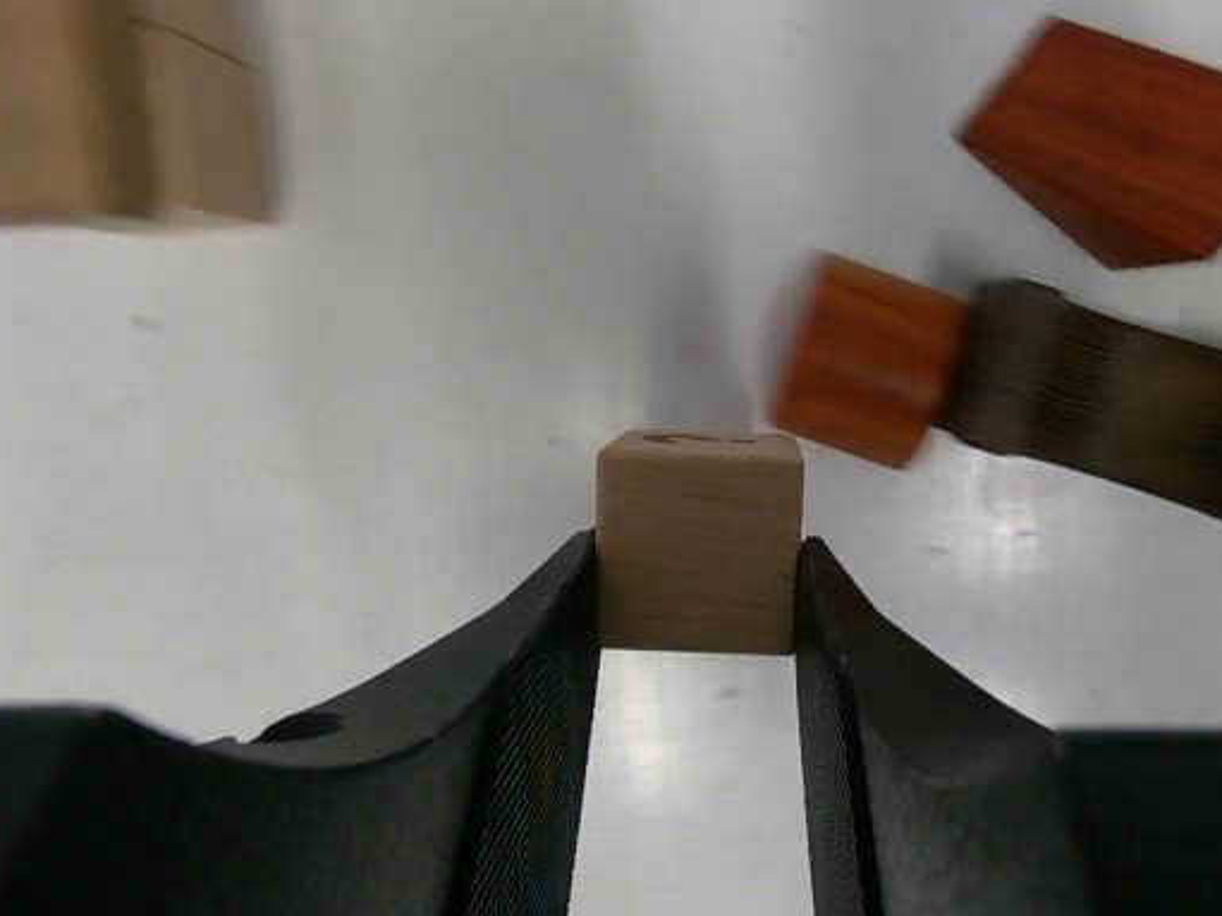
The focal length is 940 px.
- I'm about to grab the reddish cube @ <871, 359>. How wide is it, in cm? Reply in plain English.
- The span of the reddish cube @ <871, 359> from edge to edge is 3.0 centimeters.
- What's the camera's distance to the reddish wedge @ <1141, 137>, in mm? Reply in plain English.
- The reddish wedge @ <1141, 137> sits 157 millimeters from the camera.
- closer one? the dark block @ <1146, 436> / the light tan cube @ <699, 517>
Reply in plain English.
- Of the dark block @ <1146, 436> and the light tan cube @ <699, 517>, the lower depth value goes to the light tan cube.
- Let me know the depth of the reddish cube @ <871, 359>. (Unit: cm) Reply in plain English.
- The range from the camera to the reddish cube @ <871, 359> is 17.0 centimeters.
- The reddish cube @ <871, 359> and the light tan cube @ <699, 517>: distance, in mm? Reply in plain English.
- The Euclidean distance from the reddish cube @ <871, 359> to the light tan cube @ <699, 517> measures 55 millimeters.
